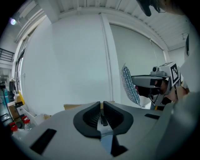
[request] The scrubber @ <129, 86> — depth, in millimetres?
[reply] 122
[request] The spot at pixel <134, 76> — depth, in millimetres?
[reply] 129
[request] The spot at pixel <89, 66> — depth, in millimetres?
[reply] 501
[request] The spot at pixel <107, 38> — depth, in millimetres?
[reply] 513
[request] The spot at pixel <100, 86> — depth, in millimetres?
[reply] 512
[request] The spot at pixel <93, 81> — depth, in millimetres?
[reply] 504
